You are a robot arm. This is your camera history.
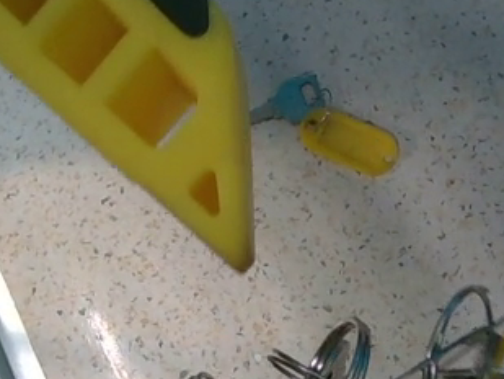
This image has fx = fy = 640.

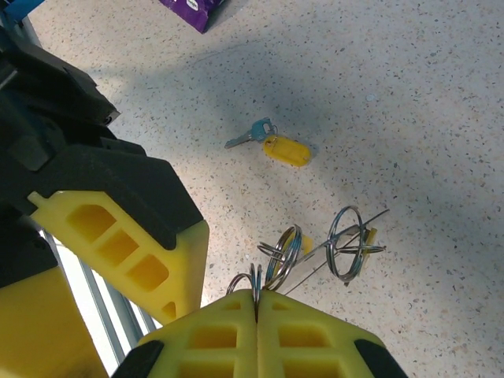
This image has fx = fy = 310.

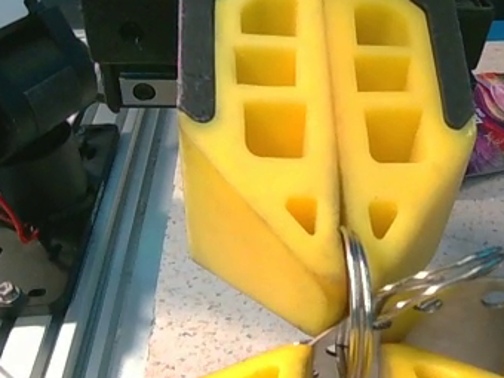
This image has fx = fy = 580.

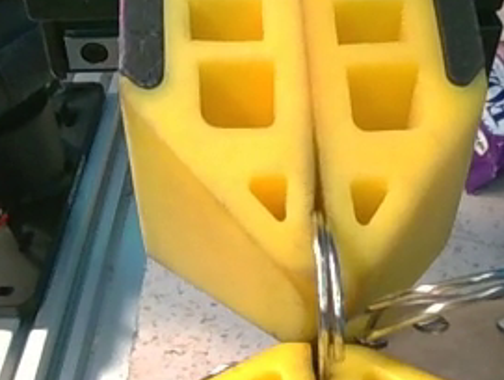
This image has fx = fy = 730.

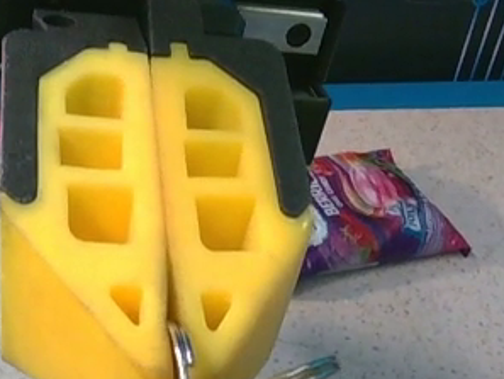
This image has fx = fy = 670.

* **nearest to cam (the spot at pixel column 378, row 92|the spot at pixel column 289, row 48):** the spot at pixel column 289, row 48
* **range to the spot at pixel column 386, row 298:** 49 centimeters
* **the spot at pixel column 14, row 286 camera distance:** 10 centimeters
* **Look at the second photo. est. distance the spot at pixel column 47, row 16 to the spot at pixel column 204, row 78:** 31 centimeters
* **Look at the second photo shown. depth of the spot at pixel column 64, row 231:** 8 centimeters
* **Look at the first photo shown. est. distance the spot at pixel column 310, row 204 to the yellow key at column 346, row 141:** 3 centimeters
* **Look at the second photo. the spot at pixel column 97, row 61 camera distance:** 41 centimeters
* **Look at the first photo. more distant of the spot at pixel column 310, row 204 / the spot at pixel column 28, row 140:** the spot at pixel column 28, row 140
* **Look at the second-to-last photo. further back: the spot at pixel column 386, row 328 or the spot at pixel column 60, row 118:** the spot at pixel column 60, row 118
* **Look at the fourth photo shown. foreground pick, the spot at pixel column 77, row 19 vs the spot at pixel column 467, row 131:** the spot at pixel column 467, row 131
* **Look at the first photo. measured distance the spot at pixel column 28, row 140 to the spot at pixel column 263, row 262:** 16 centimeters
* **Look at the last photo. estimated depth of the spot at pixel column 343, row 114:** 70 centimeters
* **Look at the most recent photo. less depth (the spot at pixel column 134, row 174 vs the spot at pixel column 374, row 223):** the spot at pixel column 134, row 174
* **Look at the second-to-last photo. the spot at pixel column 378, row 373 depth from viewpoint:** 8 centimeters
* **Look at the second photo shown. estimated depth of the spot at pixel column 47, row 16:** 46 centimeters
